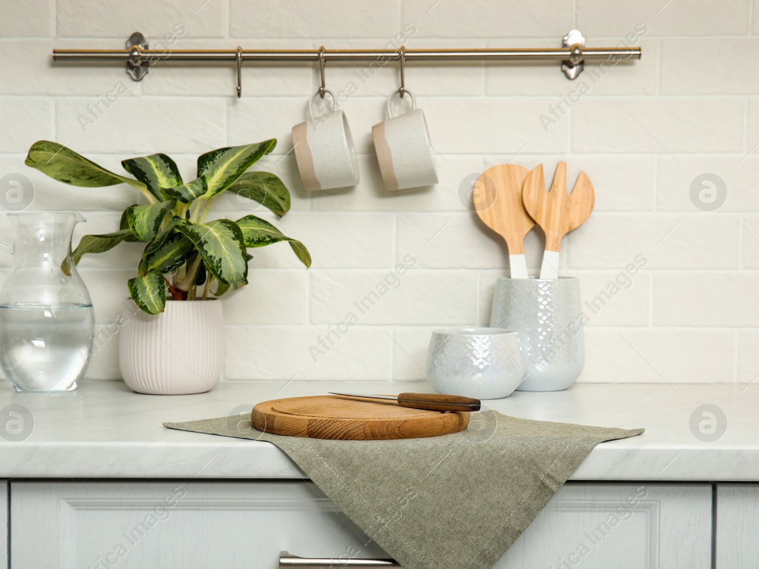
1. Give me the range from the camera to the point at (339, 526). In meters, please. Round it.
about 1.1 m
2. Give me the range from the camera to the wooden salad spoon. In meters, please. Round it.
about 1.4 m
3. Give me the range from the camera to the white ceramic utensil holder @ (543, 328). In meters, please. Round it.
about 1.4 m
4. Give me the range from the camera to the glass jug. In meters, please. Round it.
about 1.3 m
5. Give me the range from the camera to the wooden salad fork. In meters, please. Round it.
about 1.4 m
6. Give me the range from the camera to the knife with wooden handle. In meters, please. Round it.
about 1.1 m
